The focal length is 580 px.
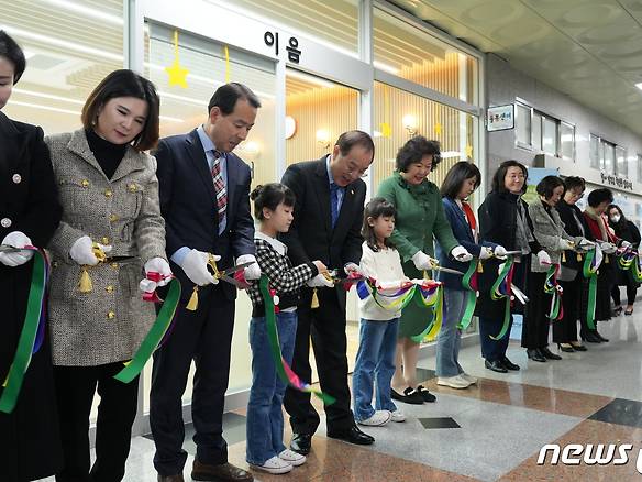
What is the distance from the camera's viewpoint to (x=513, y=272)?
461 cm

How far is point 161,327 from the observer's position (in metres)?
1.81

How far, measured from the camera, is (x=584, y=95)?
8.29 meters

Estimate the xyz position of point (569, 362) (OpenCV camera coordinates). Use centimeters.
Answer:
(212, 103, 495)

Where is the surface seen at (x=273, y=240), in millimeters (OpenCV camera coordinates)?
(-207, -2, 2533)

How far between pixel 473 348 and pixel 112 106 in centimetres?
478

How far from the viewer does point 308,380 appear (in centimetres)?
283

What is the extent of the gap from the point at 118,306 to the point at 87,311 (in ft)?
0.32

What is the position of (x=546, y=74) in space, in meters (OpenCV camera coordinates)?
(2.81, -2.07, 7.25)

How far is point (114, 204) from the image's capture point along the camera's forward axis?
1797 mm

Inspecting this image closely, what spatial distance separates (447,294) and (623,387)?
1415mm

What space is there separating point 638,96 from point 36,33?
26.9 ft

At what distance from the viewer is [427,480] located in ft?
8.05

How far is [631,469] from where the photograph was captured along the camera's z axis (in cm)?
256

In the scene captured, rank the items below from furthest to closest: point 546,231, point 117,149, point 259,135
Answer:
1. point 546,231
2. point 259,135
3. point 117,149

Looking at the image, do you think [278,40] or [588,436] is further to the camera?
[278,40]

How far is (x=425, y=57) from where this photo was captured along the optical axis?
19.2 feet

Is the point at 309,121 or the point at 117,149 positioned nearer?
the point at 117,149

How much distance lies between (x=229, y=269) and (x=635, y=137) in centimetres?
1125

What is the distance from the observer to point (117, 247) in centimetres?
181

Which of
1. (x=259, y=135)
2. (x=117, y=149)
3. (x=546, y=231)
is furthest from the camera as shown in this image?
(x=546, y=231)

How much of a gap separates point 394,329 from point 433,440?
631mm

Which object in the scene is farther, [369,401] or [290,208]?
[369,401]
